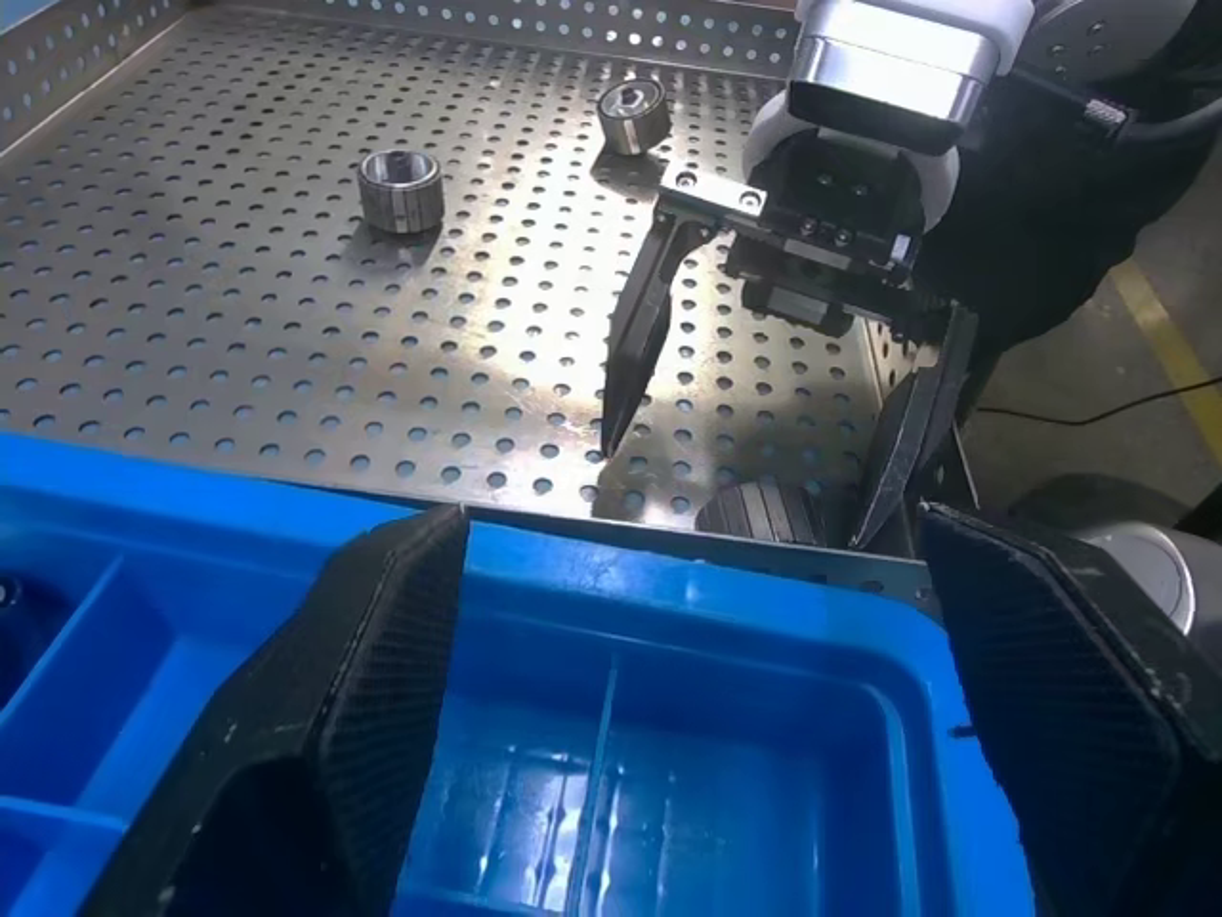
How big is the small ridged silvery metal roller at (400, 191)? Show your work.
Physical size: about 3.5 cm
Endpoints: (362, 195), (442, 188)
Size in the image = sqrt((442 - 362)^2 + (195 - 188)^2) = 80 px
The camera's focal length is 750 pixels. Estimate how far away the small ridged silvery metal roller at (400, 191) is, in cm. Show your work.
Depth = focal length * physical size / size in the image = 750 * 3.5 / 80 = 32.8 cm
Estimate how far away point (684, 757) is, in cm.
17.9
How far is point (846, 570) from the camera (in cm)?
20.8
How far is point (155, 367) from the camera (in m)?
0.273
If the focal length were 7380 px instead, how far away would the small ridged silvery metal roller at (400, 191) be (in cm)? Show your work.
Depth = focal length * physical size / size in the image = 7380 * 3.5 / 80 = 322.9 cm
